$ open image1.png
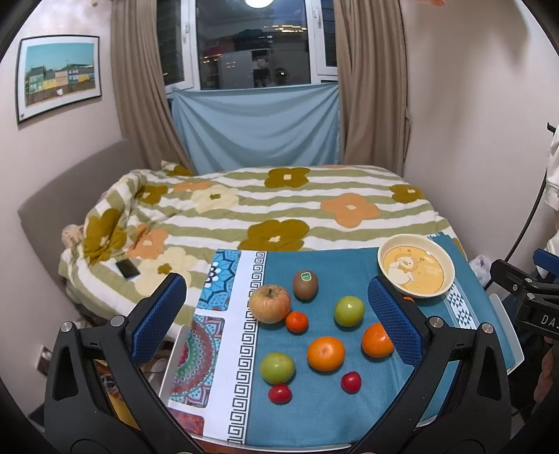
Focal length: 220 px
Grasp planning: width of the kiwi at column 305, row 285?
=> 5.0 cm.
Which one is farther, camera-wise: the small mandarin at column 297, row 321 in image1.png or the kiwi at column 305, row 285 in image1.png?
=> The kiwi.
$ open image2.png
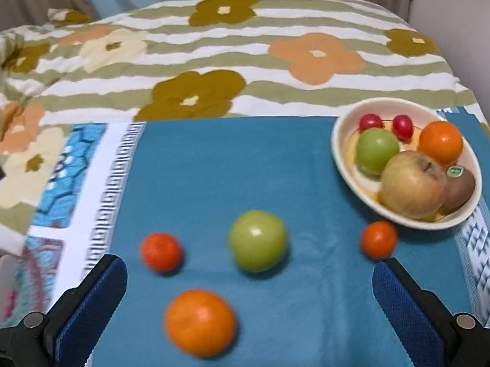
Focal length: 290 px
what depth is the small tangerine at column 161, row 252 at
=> 25.7 cm.
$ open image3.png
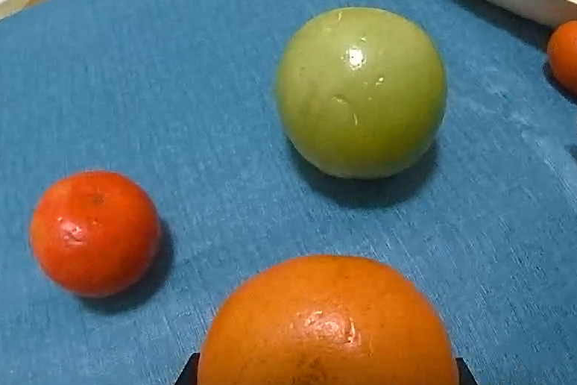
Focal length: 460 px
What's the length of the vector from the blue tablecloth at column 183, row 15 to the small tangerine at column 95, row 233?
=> 14.2 cm.
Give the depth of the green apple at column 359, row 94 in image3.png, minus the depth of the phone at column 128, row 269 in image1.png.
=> -59.2 cm.
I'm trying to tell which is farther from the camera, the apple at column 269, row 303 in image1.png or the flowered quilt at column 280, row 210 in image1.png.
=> The flowered quilt.
